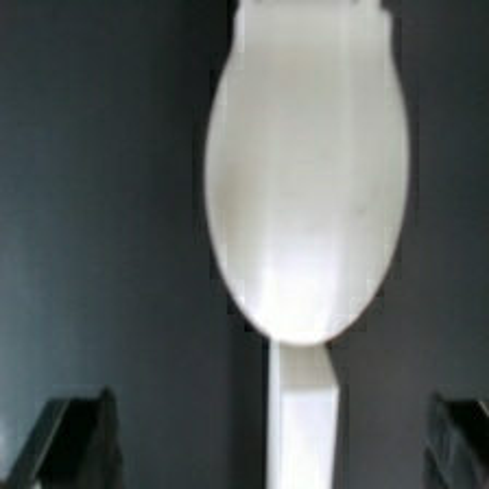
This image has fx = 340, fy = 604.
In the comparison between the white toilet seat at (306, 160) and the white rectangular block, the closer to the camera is the white toilet seat.
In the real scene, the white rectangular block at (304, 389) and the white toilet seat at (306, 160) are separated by 0.059 m, point to point.
